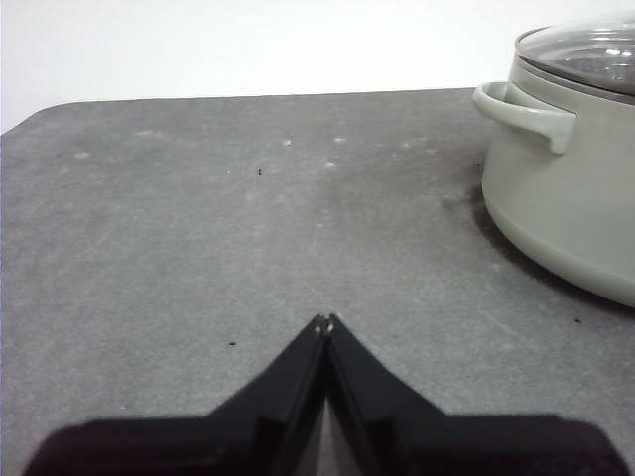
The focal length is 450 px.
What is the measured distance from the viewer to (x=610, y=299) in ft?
0.951

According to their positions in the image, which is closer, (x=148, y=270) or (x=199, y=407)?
(x=199, y=407)

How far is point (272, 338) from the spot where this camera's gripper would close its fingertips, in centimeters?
15.8

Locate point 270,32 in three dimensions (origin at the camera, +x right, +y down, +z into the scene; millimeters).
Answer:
(-82, -310, 678)

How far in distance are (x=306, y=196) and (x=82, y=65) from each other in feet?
1.580

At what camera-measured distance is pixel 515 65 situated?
31.7 cm

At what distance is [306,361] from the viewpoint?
9.9cm

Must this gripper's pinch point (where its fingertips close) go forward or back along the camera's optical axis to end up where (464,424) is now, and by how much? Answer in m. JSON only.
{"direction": "back", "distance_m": 0.077}

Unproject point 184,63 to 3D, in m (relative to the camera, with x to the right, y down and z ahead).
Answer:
(-0.216, -0.268, 0.694)

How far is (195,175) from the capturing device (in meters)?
0.481

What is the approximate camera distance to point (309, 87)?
0.726m

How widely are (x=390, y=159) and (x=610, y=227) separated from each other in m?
0.277

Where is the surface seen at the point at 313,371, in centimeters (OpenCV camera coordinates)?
(-0.3, 2.9, 9.7)

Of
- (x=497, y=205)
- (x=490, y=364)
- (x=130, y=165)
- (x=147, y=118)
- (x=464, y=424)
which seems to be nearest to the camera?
(x=464, y=424)

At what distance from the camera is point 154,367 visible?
265 millimetres

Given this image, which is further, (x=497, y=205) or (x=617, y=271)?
(x=497, y=205)

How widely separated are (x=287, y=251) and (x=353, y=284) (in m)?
0.066

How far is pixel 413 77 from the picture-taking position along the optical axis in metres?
0.727

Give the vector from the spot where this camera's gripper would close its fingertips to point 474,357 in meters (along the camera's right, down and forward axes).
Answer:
(0.089, 0.044, 0.136)

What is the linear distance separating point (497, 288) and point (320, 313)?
0.128 m

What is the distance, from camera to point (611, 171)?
251mm

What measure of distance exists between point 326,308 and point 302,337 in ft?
0.634

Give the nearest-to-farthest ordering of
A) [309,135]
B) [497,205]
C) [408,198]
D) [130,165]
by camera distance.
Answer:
[497,205] → [408,198] → [130,165] → [309,135]

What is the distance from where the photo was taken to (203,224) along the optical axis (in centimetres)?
39.6

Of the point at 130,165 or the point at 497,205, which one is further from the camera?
the point at 130,165

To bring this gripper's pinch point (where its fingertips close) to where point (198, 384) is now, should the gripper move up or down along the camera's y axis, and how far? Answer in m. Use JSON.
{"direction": "down", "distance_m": 0.055}

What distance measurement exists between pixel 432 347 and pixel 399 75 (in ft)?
1.834
